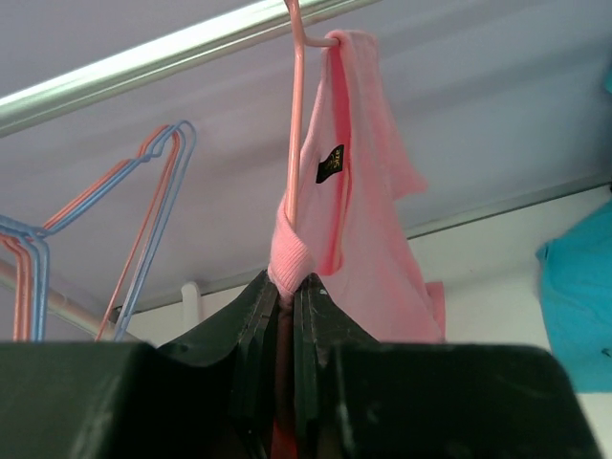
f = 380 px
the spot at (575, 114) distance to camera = 55.6 cm
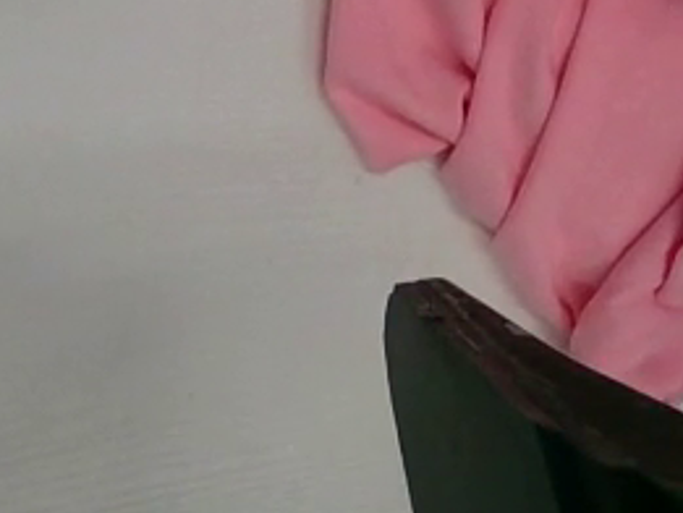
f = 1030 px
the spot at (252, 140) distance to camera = 30.2 cm
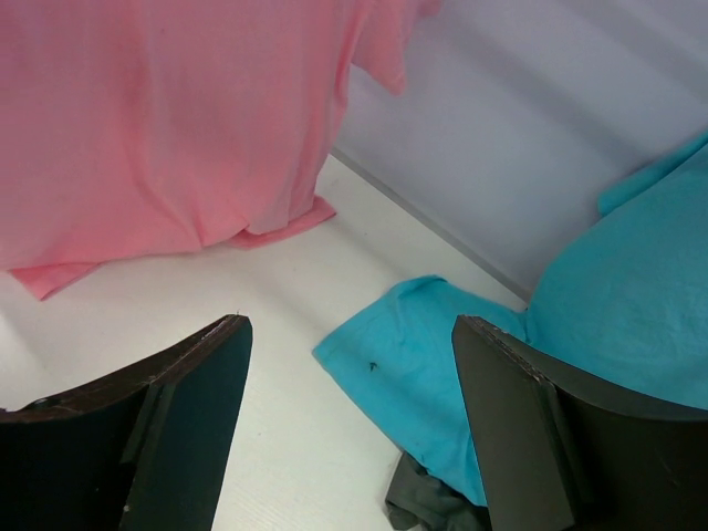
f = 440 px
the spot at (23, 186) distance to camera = 37.6 cm
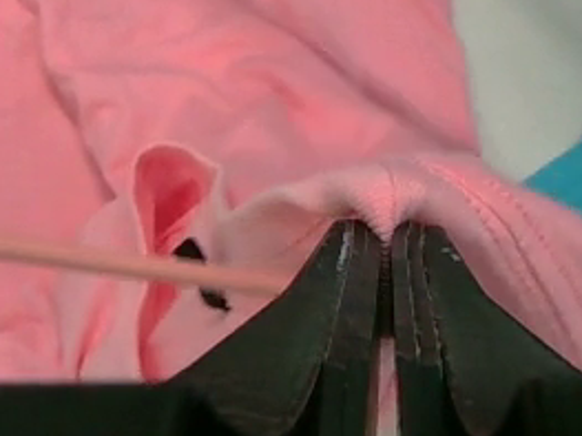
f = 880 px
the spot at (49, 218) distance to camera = 46.7 cm
